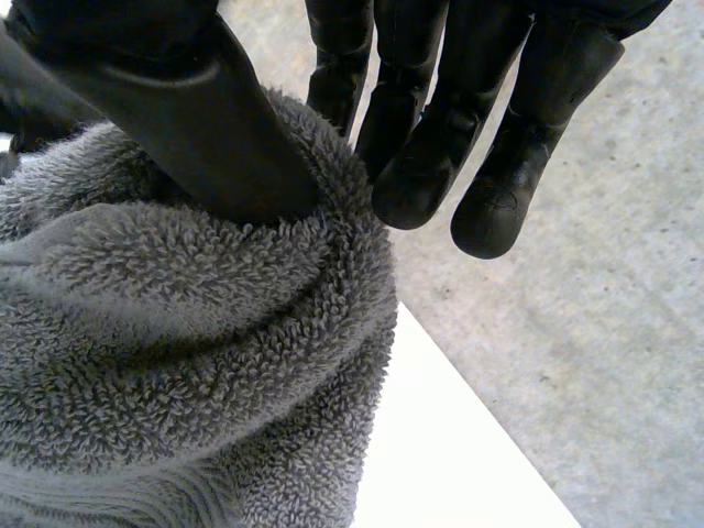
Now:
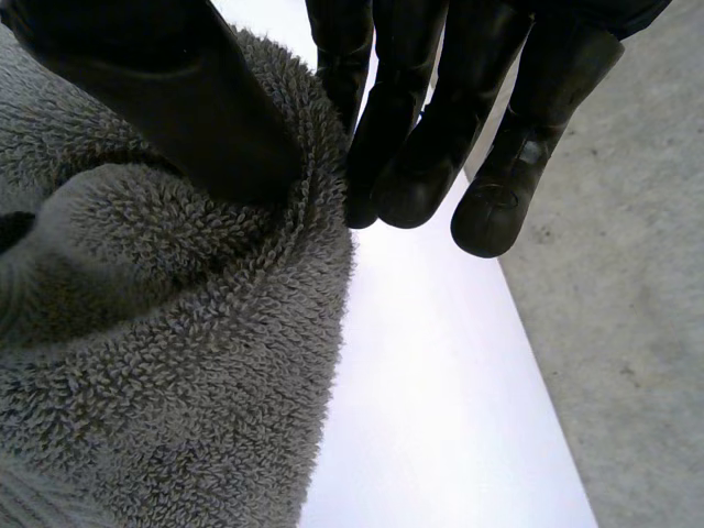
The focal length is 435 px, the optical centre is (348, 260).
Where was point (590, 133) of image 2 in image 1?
[449, 209]
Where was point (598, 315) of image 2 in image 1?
[507, 341]
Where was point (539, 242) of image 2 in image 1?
[444, 299]
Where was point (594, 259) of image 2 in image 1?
[487, 299]
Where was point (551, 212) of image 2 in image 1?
[444, 274]
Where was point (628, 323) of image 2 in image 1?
[529, 340]
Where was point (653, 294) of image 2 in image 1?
[537, 312]
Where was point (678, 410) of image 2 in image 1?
[589, 395]
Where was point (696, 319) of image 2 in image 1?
[571, 320]
